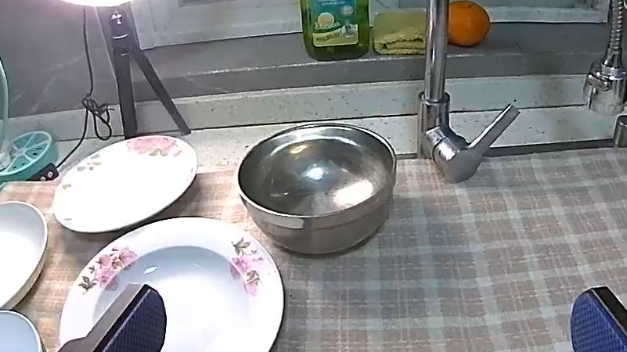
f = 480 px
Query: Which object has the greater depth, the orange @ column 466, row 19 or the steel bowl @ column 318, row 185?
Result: The orange
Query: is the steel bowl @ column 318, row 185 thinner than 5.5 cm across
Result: No
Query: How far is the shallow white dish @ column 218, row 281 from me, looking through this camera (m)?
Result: 0.410 m
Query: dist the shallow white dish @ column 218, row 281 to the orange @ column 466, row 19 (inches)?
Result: 18.3 in
